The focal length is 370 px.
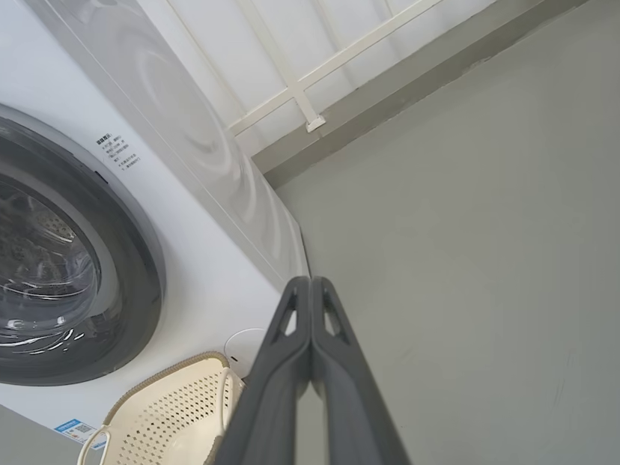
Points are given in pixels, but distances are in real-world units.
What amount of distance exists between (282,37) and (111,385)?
1.045 m

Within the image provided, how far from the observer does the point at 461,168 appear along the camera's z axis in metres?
0.823

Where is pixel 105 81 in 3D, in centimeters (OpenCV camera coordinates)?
(-23.1, -17.0, 39.7)

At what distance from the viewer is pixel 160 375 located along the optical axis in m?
0.632

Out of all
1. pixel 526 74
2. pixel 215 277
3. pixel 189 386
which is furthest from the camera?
pixel 526 74

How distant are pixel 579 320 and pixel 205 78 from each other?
1.091m

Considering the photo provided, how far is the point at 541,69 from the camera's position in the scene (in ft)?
3.106

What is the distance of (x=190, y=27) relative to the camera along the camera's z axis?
1.030 metres

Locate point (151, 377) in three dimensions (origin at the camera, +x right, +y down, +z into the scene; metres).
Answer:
(-0.280, 0.257, 0.638)

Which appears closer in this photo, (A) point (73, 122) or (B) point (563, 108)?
(A) point (73, 122)

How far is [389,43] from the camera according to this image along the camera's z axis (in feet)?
4.106

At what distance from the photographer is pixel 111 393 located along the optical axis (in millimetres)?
651

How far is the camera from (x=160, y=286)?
486 millimetres

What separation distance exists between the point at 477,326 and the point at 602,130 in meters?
0.465

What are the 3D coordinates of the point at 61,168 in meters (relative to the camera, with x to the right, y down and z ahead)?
(-0.268, -0.069, 0.381)

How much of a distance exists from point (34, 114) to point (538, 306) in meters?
0.671

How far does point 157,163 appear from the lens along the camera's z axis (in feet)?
1.418

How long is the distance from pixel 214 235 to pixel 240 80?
0.795 meters

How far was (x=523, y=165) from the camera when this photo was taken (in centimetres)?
72.4

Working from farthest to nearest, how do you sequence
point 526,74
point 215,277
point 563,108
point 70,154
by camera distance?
point 526,74
point 563,108
point 215,277
point 70,154

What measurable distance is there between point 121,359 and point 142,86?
1.324 ft

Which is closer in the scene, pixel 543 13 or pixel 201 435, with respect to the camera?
pixel 201 435

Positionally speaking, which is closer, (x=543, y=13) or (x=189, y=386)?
(x=189, y=386)
